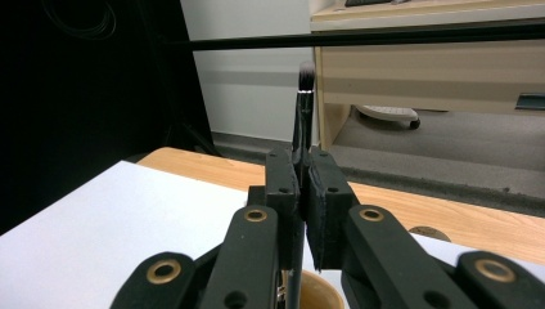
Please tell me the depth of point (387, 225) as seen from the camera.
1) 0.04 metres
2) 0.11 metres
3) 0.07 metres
3) 0.07 metres
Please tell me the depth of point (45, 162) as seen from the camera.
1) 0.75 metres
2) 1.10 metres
2) 1.10 metres
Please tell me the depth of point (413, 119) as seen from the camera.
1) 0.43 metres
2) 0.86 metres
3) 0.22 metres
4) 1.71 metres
4) 1.71 metres
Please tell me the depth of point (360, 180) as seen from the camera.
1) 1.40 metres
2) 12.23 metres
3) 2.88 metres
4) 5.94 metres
1) 1.40 metres
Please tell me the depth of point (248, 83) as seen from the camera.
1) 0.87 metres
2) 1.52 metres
2) 1.52 metres
